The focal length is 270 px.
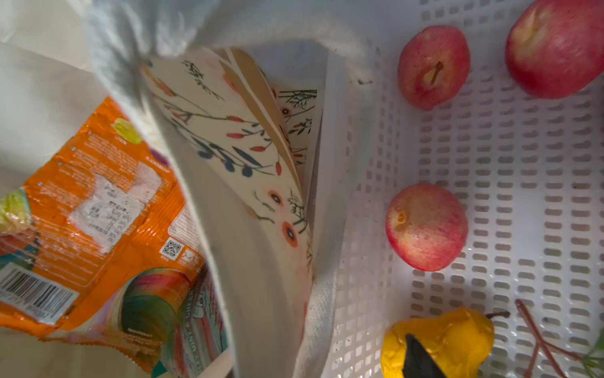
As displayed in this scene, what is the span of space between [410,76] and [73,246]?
25.5 cm

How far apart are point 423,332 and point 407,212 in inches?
3.15

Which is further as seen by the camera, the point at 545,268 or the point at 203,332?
the point at 203,332

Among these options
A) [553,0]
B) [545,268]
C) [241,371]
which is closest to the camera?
[241,371]

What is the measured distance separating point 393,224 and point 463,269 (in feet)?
0.251

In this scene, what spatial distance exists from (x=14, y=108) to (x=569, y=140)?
406mm

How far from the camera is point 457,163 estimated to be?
0.734 ft

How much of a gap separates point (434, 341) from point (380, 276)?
5.8cm

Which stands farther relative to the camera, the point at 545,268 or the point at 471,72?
the point at 471,72

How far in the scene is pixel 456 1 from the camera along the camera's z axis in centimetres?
19.6

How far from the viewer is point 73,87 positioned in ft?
0.741

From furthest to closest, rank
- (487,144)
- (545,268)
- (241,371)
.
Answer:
(487,144), (545,268), (241,371)

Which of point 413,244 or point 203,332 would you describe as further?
point 203,332

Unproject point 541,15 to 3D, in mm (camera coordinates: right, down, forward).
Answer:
(150, -102, 158)

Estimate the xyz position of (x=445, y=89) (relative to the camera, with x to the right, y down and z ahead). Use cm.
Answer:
(11.3, -7.2, 20.1)

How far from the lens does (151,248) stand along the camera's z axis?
20.4 cm

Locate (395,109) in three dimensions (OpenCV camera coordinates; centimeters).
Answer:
(8.5, -6.6, 23.5)

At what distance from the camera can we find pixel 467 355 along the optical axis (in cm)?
16.8

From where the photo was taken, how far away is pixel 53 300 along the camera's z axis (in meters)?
0.174

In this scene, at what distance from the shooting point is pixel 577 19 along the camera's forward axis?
144 millimetres

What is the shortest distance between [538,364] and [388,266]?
4.85 inches

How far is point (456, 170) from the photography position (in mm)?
223

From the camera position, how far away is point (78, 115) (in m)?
0.230
